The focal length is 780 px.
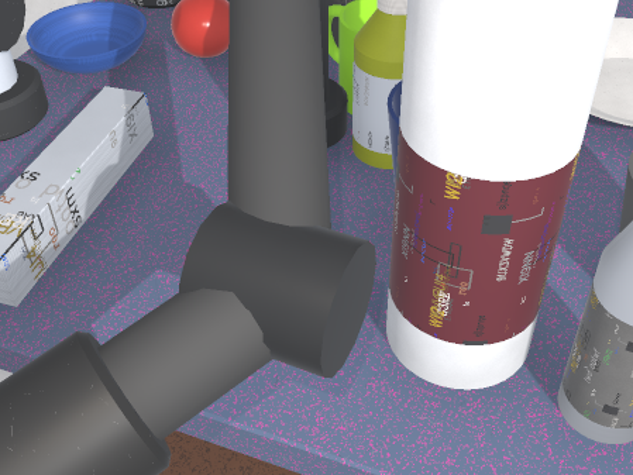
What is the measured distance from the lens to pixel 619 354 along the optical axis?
1.253 ft

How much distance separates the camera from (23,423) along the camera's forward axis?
0.26m

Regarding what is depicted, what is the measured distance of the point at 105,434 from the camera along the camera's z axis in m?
0.26

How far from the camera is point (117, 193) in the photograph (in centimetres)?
59.0

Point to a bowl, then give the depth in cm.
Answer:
(88, 37), 75.6 cm

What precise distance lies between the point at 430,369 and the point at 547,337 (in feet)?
0.27

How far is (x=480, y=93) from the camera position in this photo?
0.32 meters

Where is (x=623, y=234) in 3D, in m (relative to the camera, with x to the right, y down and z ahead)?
(0.143, -0.001, 0.364)

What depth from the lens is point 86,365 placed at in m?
0.27

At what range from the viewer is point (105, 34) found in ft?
2.49

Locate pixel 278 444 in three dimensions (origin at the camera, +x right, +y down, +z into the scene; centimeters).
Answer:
(-2.1, 11.5, 43.7)

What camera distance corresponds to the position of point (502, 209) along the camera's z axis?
0.36 metres
